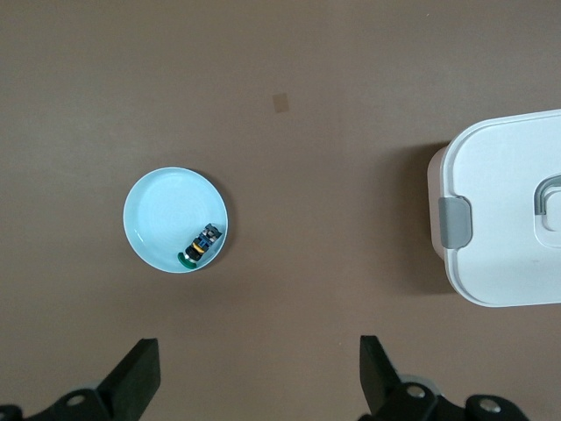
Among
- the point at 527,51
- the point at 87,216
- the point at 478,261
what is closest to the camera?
the point at 478,261

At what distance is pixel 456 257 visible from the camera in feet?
1.383

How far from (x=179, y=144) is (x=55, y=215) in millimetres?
270

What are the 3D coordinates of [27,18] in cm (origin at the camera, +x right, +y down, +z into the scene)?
(-43.2, -33.0, 57.1)

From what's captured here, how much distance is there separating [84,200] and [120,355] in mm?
303

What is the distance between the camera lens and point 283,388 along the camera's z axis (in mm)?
632

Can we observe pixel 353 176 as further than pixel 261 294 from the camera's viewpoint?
No

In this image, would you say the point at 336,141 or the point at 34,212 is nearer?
the point at 336,141

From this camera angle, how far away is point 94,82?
578 mm

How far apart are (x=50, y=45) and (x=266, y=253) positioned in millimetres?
514

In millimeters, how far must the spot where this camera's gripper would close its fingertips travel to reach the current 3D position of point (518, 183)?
391

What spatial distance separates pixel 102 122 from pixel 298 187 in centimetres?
35.8

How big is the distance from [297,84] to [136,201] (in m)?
0.342

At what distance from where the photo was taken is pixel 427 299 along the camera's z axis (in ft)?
1.930

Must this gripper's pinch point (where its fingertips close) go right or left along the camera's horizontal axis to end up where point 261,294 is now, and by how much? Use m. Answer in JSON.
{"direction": "left", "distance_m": 0.029}

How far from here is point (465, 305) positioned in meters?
0.585

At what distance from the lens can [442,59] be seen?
532 millimetres

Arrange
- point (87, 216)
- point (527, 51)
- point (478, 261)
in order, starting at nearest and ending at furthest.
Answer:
point (478, 261) < point (527, 51) < point (87, 216)

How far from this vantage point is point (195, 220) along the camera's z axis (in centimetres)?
59.6

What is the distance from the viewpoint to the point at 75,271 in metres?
0.630

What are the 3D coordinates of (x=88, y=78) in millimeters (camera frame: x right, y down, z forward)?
(-334, -233, 578)

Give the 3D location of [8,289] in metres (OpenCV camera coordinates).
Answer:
(-0.527, 0.144, 0.645)

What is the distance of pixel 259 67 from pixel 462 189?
0.362 metres

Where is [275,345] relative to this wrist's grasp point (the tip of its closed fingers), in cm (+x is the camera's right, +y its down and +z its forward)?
(-0.4, 17.7, 45.7)

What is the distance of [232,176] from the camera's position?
58.4cm

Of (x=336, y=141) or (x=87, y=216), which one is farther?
(x=87, y=216)

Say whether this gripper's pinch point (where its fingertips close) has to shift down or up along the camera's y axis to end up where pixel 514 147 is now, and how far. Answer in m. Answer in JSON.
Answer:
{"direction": "up", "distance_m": 0.141}
